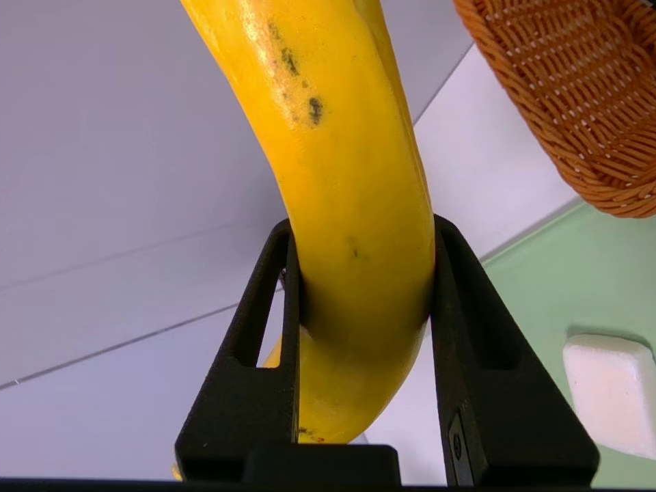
(1) If I'm looking through this camera, how far away is the banana at [351, 206] (inches)? Just the number.
Solution: 3.4
(2) From this vantage point, how far off is the surface at [616, 367] (inches)? Just the number.
Solution: 12.7
(3) For this image, determine the depth of the surface at [130, 74]. I need it in inches. Just the number.
Solution: 11.2
(4) What is the distance between the camera and the surface at [542, 302] (inches)? Just the number.
Solution: 15.6
